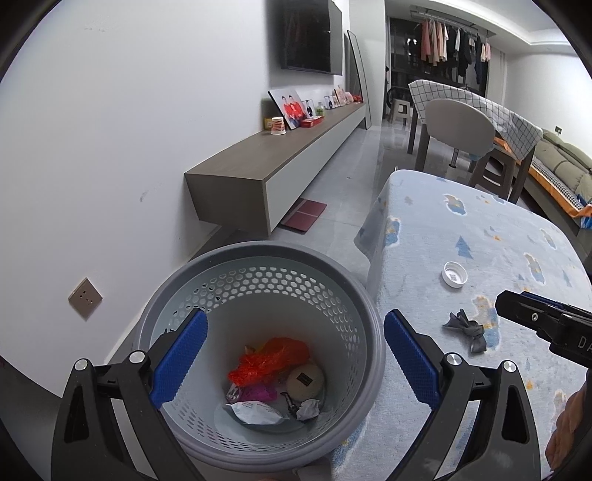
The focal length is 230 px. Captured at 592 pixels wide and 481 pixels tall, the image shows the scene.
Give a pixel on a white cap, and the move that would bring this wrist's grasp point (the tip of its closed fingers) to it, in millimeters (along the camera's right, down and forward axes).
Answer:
(454, 273), offset (224, 2, 136)

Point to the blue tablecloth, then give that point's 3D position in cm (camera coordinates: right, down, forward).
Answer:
(444, 229), at (26.0, -3.2, 34.0)

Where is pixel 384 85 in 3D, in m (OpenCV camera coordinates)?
(1.281, -2.383, 2.522)

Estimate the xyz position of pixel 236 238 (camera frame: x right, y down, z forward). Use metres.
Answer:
(-0.276, -0.043, 1.010)

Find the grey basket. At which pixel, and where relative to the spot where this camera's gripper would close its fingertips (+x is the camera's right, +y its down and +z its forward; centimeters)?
[258, 436], offset (-6.2, 27.6, 14.4)

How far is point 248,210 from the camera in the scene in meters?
0.690

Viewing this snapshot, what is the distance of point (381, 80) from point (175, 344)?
3.668 m

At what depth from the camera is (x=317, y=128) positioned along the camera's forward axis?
3.533 ft

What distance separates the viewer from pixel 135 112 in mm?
428

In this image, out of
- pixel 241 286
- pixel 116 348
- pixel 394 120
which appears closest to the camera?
pixel 241 286

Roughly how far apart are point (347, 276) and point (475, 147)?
1.049m

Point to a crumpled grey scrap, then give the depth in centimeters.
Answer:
(467, 329), 19.3 centimeters

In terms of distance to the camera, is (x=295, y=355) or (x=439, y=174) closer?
(x=295, y=355)

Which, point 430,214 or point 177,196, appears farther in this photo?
point 177,196

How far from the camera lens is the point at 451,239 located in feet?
1.053

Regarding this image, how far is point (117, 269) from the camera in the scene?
50.8 centimetres

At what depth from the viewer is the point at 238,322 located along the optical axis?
1.163 ft

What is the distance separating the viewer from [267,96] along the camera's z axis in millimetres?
988

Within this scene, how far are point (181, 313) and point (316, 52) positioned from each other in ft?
5.780

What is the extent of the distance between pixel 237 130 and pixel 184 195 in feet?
1.290

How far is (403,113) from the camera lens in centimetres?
309.3
